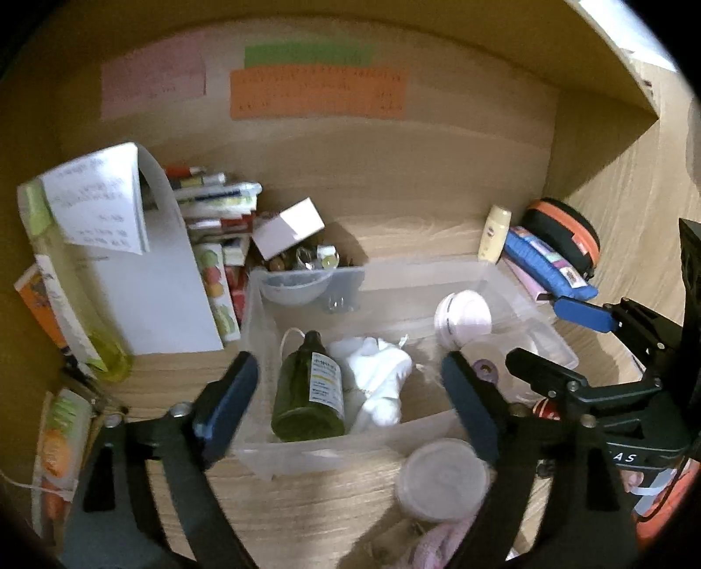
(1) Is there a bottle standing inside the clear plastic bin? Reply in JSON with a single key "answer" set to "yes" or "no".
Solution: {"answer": "yes"}
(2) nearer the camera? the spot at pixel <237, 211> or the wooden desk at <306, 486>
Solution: The wooden desk at <306, 486>.
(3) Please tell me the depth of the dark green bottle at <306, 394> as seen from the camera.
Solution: Roughly 13.1 cm.
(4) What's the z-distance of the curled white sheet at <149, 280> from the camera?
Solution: Roughly 18.9 cm.
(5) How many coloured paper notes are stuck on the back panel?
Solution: Three notes
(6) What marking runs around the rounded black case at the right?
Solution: It has an orange stripe around it.
